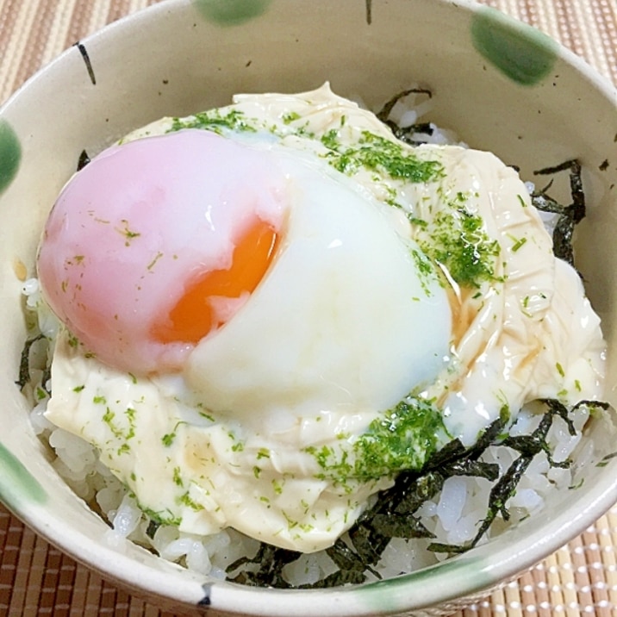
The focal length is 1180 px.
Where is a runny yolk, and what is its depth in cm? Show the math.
Position in the image: (219, 286)
Edge pixels: (161, 342), (275, 231)
Apparent size = sqrt((275 - 161)^2 + (342 - 231)^2) = 159 px
Actual size ≈ 2.9 cm
Depth = focal length * actual size / apparent size = 1180 * 2.9 / 159 = 21.5 cm
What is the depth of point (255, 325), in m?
0.21
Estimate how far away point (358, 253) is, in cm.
21.8
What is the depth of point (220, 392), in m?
0.22
